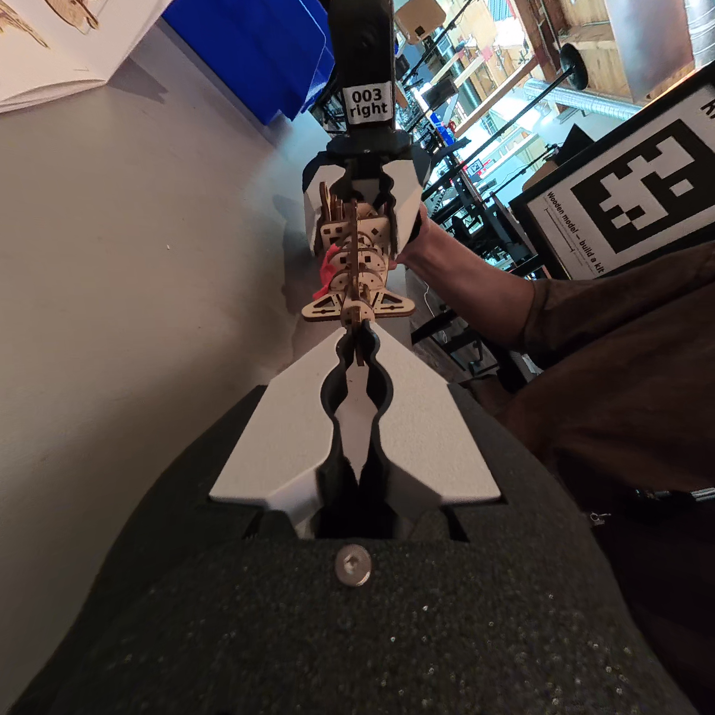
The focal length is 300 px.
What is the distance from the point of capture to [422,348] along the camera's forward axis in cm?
216.0

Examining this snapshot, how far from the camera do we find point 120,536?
5.7 cm

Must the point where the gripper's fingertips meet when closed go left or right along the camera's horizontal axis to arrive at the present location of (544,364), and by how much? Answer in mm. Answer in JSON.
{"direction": "right", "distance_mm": 268}

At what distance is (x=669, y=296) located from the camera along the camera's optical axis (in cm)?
33.4

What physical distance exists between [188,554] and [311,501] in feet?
0.082

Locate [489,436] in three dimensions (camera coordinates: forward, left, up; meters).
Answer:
(0.079, -0.034, -0.021)

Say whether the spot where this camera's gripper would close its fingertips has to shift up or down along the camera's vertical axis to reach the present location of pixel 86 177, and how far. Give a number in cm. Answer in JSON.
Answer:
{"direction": "up", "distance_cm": 7.5}

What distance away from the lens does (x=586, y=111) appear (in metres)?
4.630

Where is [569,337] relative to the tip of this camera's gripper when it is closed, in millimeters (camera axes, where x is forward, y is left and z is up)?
(241, -278, 12)

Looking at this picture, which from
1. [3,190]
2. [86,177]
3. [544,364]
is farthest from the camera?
[544,364]

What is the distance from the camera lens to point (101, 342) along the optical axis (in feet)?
0.399

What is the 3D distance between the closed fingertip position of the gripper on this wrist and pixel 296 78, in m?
0.310

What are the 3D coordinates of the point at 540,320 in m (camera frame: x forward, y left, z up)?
(0.414, -0.252, 0.051)

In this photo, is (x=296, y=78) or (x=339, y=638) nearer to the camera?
(x=339, y=638)

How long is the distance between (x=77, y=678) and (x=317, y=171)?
0.900 ft

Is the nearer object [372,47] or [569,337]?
[372,47]

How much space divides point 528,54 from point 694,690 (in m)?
7.379

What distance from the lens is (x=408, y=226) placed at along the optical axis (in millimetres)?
194

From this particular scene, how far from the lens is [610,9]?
2762mm

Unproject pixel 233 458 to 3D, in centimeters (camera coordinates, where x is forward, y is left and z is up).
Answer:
(7.2, 3.0, -2.4)

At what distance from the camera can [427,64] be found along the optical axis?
14.144 feet

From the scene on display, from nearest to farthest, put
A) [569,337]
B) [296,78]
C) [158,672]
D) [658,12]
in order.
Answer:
[158,672]
[296,78]
[569,337]
[658,12]

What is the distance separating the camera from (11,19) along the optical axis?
0.153m

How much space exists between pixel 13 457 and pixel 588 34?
7196 millimetres

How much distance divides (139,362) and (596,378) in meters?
0.419

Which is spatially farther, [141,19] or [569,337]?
[569,337]

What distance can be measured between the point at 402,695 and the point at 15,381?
5.38 inches
